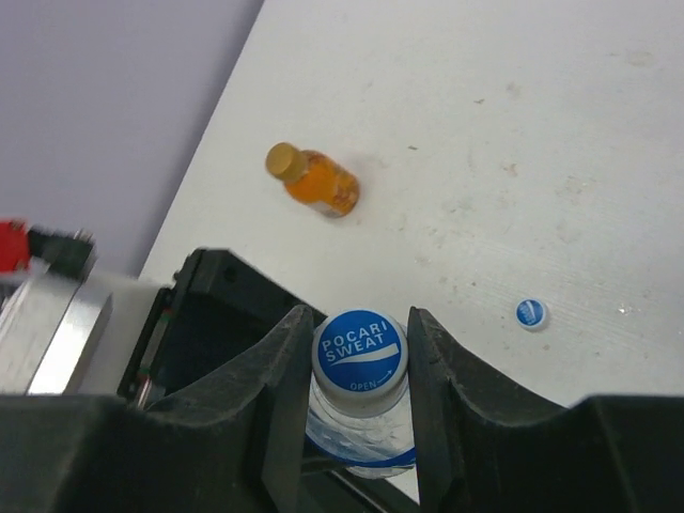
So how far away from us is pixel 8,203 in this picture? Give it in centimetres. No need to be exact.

Approximately 64 cm.

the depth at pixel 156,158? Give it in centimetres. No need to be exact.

Approximately 77 cm.

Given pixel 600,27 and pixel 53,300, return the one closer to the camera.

Pixel 53,300.

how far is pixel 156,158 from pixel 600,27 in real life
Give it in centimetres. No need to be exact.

Approximately 65 cm.

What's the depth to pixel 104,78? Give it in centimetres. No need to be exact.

Approximately 67 cm.

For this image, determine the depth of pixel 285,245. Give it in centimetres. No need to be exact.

Approximately 63 cm.

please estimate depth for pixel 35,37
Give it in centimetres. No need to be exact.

Approximately 60 cm.

